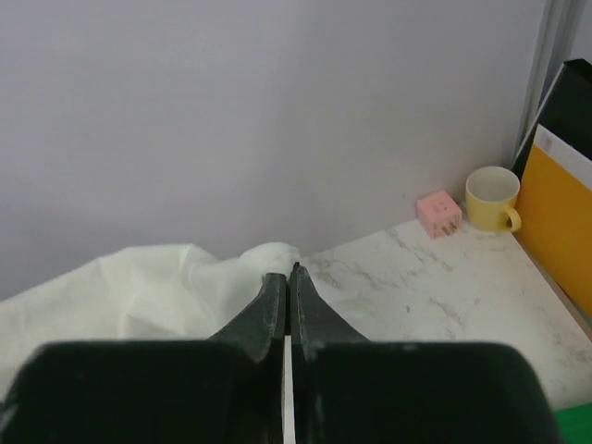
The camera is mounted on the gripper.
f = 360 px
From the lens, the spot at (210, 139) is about 504 mm away.
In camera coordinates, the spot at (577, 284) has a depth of 549 mm.
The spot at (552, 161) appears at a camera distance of 507 mm.
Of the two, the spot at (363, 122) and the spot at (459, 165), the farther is the spot at (459, 165).
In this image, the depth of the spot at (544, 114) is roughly 499 mm.
